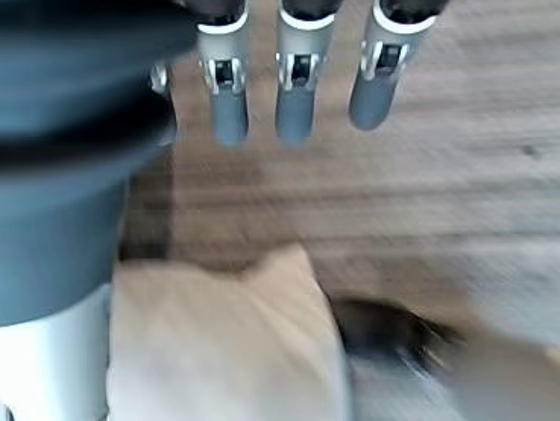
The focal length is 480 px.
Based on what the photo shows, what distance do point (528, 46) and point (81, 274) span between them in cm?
58.7

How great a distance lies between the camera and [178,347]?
260 millimetres

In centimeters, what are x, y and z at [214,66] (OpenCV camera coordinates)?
(-2.0, -4.5, 15.2)

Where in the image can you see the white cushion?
(225, 409)

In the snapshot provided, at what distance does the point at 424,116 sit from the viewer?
547 millimetres

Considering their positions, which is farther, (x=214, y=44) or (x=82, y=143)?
(x=214, y=44)

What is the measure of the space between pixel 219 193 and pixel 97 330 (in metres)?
0.483

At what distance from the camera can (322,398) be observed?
0.362 m

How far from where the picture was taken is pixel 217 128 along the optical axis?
0.196 meters

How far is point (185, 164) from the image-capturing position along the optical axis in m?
0.561

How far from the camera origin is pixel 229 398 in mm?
274

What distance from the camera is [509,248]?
51.7 centimetres

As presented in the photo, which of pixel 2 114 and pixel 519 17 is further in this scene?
pixel 519 17

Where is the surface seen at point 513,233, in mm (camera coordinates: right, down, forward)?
(229, 24, 520)

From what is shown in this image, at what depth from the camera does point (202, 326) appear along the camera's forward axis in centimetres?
28.4

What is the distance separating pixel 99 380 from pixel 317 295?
0.397m
